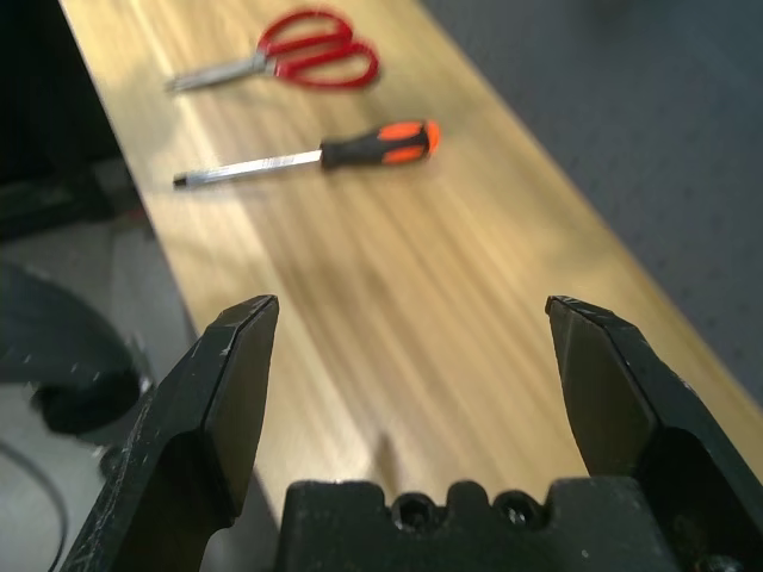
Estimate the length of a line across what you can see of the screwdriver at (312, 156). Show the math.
Actual size ~ 17.9 cm
Edge pixels: (174, 180), (438, 136)
Size in the image = sqrt((438 - 174)**2 + (180 - 136)**2) = 268 px
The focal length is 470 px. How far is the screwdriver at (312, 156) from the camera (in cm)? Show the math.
Distance from the camera = focal length * actual size / size in the image = 470 * 17.9 / 268 = 31.4 cm
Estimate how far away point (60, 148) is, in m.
0.74
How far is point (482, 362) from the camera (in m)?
0.27
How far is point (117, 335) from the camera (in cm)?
45.2
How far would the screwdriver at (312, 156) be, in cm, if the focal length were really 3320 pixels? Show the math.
Distance from the camera = focal length * actual size / size in the image = 3320 * 17.9 / 268 = 221.7 cm
